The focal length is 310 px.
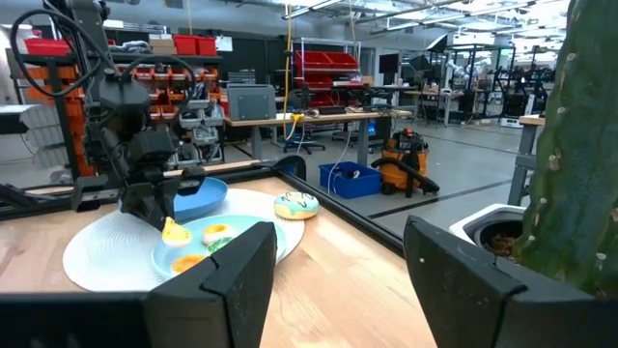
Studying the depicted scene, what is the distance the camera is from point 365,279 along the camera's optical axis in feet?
1.289

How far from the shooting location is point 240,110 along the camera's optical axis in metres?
2.218

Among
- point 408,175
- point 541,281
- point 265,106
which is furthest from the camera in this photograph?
point 408,175

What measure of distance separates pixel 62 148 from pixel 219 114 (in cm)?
120.0

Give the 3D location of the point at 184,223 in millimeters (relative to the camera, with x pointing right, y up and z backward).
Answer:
(-215, -81, -533)

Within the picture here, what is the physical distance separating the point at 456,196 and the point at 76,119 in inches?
121.15

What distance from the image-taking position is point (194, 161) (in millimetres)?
2179

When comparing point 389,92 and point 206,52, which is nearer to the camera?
point 206,52

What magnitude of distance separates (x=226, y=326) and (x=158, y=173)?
45.1cm

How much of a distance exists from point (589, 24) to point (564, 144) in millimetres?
66

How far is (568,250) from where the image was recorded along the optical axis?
18.7cm

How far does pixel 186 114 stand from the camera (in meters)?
2.107

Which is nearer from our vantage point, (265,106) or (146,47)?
(146,47)

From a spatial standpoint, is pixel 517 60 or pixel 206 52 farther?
pixel 517 60

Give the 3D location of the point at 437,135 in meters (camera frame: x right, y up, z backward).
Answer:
(2.137, 0.676, -5.215)

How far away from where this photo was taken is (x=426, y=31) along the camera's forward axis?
527.0 cm

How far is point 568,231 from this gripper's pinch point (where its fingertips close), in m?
0.165

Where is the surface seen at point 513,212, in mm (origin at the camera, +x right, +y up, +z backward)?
(169, -30, -259)

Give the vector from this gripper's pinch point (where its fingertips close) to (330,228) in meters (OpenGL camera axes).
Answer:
(0.024, -0.070, -0.417)

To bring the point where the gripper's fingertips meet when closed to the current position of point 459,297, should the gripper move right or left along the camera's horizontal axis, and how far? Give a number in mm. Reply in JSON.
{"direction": "right", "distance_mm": 25}

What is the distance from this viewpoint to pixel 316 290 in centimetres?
37.5

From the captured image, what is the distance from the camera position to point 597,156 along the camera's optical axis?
0.174m

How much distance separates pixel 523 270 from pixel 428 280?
26 mm

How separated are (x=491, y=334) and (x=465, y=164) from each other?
4206mm

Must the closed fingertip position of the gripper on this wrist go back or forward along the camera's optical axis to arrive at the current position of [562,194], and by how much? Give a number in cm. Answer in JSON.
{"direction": "forward", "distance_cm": 7.7}

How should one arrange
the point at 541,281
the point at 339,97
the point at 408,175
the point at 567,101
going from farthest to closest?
the point at 339,97 → the point at 408,175 → the point at 567,101 → the point at 541,281

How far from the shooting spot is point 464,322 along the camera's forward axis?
7.1 centimetres
